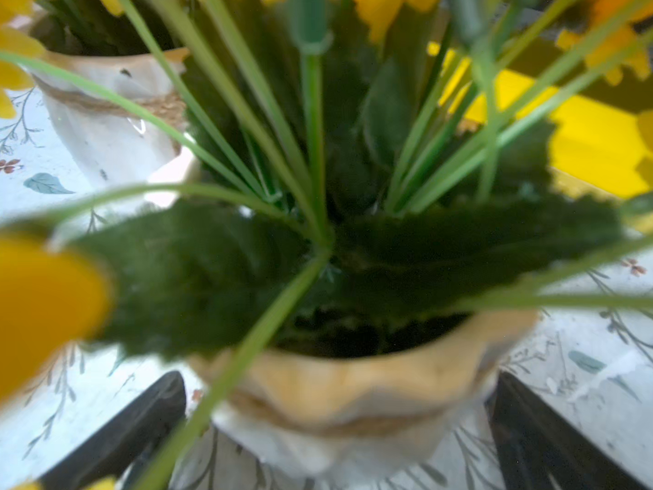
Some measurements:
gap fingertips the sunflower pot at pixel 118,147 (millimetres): 133
